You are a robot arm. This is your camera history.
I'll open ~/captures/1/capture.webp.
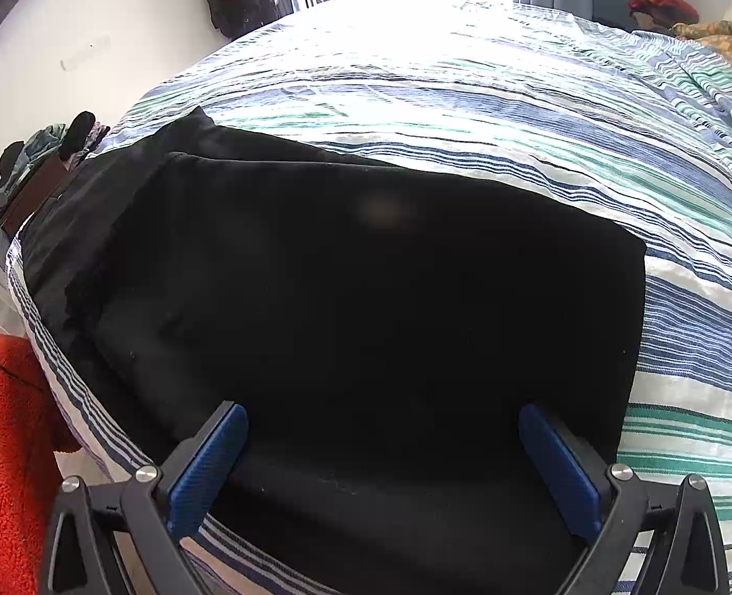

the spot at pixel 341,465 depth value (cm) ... 10.1
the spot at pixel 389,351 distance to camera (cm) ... 11.4
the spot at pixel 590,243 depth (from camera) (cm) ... 10.3
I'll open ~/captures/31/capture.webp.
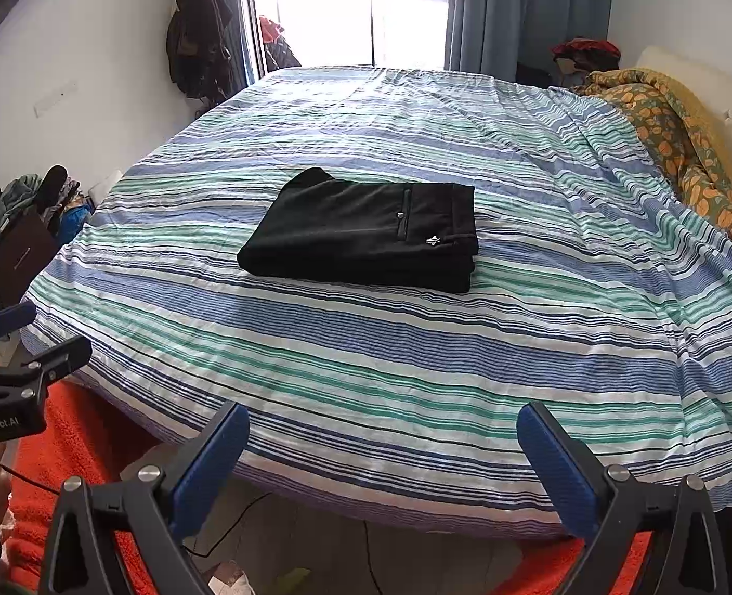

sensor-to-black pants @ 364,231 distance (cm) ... 44.3
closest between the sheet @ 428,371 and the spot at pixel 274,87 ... sheet @ 428,371
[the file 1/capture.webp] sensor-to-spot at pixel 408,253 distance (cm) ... 12.0
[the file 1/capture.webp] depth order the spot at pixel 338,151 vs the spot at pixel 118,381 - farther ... spot at pixel 338,151
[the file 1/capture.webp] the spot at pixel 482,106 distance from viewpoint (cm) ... 24.3
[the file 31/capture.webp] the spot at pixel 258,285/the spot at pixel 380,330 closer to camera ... spot at pixel 380,330
